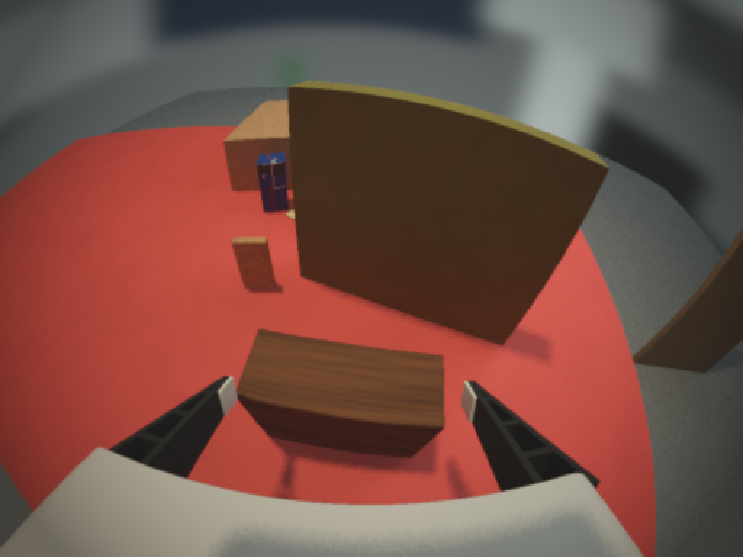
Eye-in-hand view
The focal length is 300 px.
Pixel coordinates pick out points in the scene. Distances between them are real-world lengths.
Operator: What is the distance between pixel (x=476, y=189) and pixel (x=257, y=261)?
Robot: 20 cm
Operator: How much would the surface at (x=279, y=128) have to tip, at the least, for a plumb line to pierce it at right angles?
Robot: 0°
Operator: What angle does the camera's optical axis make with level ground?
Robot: 46°
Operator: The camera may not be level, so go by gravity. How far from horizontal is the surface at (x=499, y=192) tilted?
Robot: 90°
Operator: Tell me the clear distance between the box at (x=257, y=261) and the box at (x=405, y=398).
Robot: 11 cm
